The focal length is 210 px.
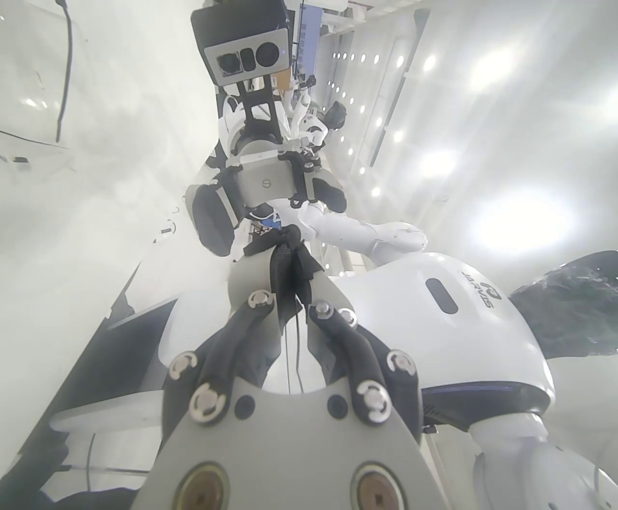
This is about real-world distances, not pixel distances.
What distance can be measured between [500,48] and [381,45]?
304.8cm

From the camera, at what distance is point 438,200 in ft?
14.235

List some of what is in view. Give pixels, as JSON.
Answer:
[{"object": "zip tie", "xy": [298, 347]}]

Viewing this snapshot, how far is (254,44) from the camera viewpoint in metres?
0.152

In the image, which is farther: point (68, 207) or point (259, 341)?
point (68, 207)

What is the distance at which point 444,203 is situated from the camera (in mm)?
4216

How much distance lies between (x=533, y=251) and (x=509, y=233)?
387mm

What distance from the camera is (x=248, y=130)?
0.240 metres

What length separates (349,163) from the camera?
6.528m

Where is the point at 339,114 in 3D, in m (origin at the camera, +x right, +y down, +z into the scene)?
(0.420, -1.388, 2.158)

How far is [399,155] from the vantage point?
511.8 centimetres

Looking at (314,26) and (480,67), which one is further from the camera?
(314,26)

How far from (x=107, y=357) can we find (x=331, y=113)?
2.474m

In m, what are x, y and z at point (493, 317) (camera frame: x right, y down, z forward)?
(0.294, 0.096, 0.323)

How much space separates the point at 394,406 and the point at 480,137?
5.127 meters

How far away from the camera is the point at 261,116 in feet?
0.797

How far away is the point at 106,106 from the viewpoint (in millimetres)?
239

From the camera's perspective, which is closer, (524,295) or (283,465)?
(283,465)
